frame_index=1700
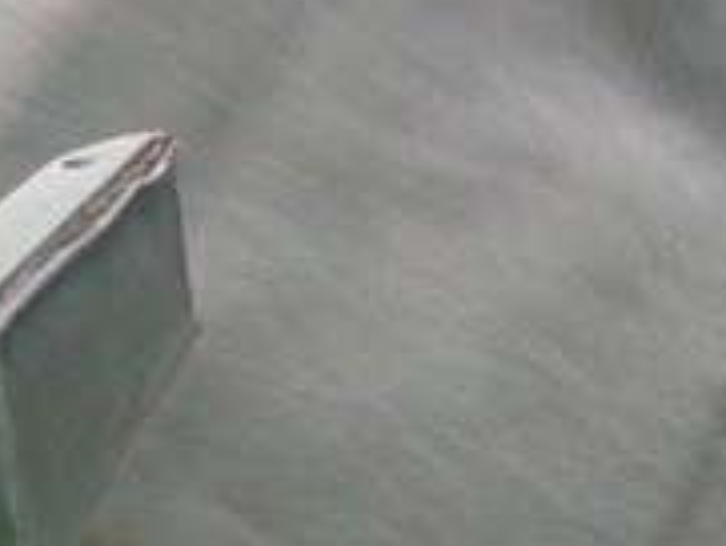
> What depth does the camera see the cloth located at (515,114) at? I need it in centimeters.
Approx. 17.5 centimetres
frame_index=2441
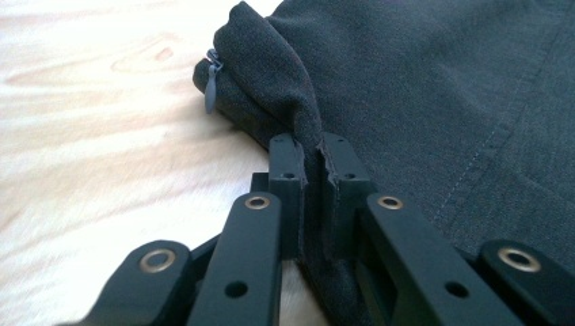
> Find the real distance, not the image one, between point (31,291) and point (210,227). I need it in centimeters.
Approx. 5.5 centimetres
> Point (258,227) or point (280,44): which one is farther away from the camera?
Point (280,44)
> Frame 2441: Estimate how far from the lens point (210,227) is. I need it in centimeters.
Approx. 10.2 centimetres
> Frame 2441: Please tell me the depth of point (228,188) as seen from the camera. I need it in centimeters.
Approx. 11.0 centimetres
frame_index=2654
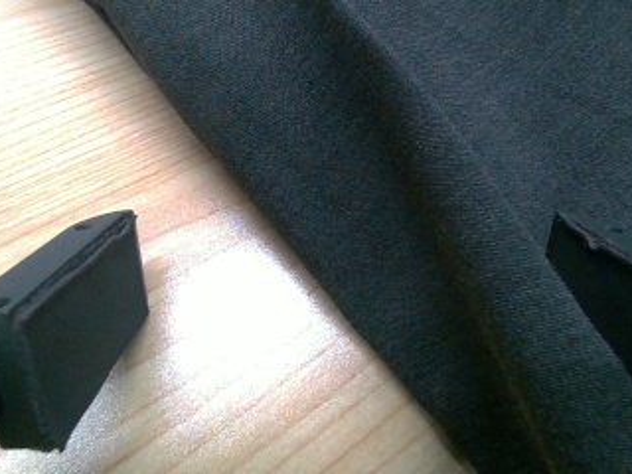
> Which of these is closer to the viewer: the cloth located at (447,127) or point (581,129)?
The cloth located at (447,127)
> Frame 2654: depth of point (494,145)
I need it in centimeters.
Approx. 11.3 centimetres
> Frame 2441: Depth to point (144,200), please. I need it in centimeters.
Approx. 10.4 centimetres
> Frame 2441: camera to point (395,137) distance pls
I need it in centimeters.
Approx. 12.2 centimetres
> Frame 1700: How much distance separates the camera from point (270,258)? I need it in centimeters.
Approx. 17.4 centimetres
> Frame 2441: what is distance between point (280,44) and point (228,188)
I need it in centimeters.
Approx. 5.4 centimetres
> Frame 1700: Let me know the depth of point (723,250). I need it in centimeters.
Approx. 16.2 centimetres
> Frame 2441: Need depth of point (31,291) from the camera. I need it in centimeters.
Approx. 8.8 centimetres
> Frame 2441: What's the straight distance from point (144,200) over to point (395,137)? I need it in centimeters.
Approx. 10.0 centimetres
